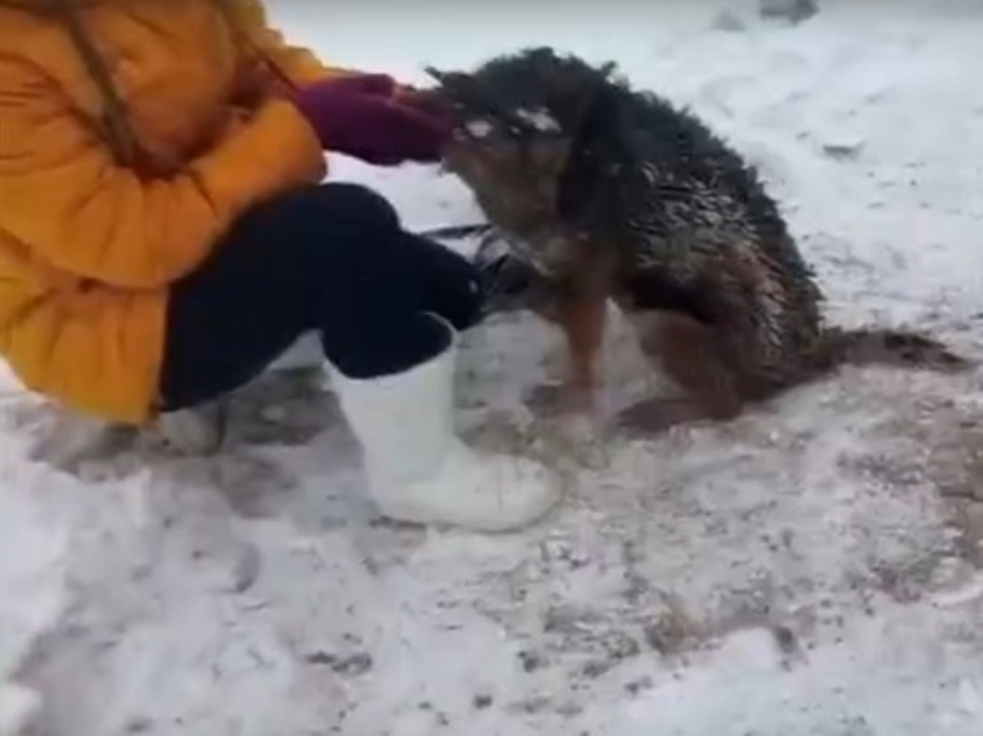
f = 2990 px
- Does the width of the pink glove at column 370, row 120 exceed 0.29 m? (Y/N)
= N.
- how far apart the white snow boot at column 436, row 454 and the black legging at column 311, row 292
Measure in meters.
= 0.3
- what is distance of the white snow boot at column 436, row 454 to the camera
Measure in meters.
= 3.9
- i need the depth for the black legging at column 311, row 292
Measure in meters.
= 3.9
